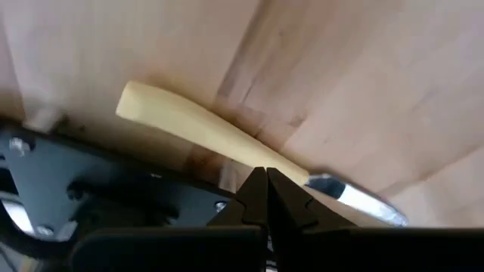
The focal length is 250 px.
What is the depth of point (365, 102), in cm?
11.5
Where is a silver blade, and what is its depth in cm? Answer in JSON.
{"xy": [323, 182], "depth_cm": 15.2}
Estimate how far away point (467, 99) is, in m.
0.110
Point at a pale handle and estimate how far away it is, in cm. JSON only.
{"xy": [150, 106], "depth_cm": 11.2}
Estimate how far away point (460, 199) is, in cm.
16.3
